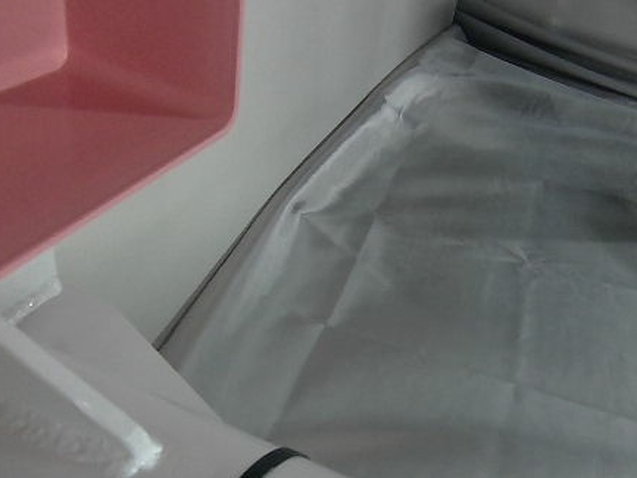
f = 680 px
Please tell me the depth of the point at [0, 56] as seen from the camera.
Answer:
approx. 12 inches
Determine the distance from the point at [302, 358] to the point at [521, 389].
Answer:
approx. 8 inches
Depth to the point at [521, 389], please.
Answer:
approx. 24 inches
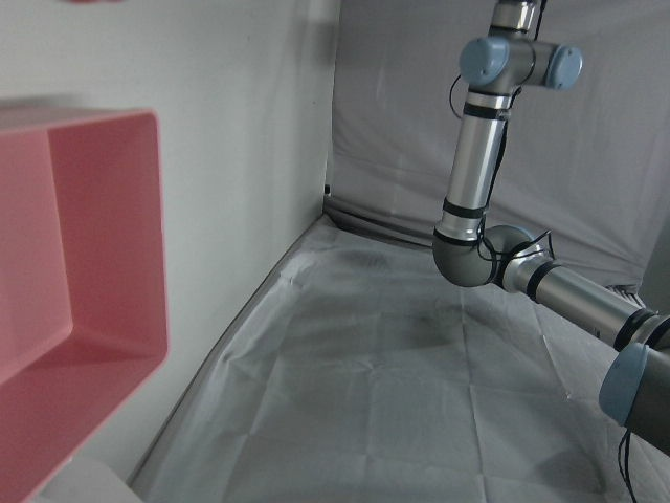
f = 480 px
Please tell me the depth of the point at [143, 328] as seen from the camera.
Answer:
approx. 18 inches
Determine the distance from the point at [241, 181] to the point at [263, 223].
Answer:
approx. 6 inches
Depth to the point at [48, 181], please.
Answer:
approx. 16 inches
